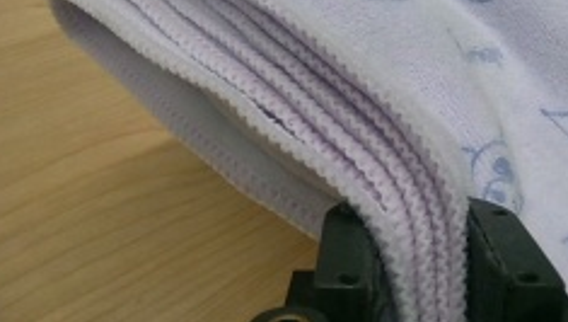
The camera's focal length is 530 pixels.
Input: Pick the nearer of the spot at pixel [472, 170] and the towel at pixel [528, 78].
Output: the spot at pixel [472, 170]
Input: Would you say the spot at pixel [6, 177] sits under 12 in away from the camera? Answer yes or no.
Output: yes
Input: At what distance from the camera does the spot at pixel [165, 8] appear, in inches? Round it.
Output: 4 in
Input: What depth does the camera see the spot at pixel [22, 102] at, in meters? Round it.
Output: 0.24 m
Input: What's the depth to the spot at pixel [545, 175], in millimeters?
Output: 129 mm
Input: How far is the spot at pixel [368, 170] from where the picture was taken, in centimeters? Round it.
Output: 9 cm
